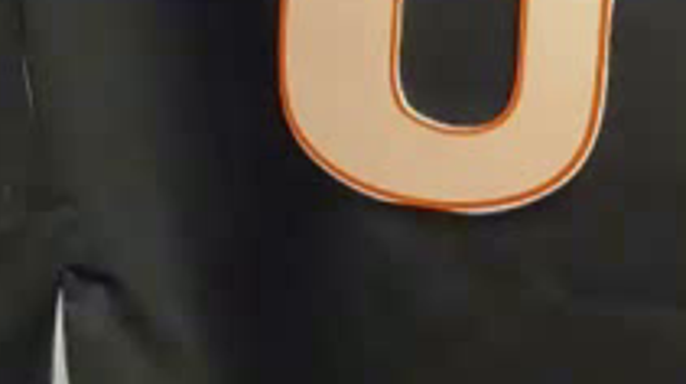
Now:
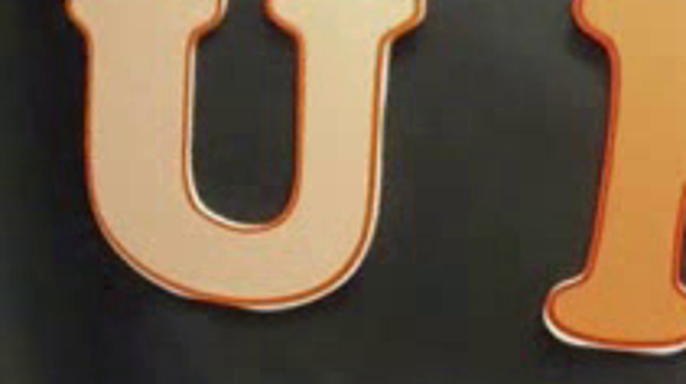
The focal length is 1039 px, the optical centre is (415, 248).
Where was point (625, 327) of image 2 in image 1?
out of view
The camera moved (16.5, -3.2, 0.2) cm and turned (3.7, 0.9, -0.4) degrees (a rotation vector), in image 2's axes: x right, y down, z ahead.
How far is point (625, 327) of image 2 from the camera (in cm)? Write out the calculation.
In image 1: out of view, so can't triangulate
Estimated depth ≈ 76.6 cm
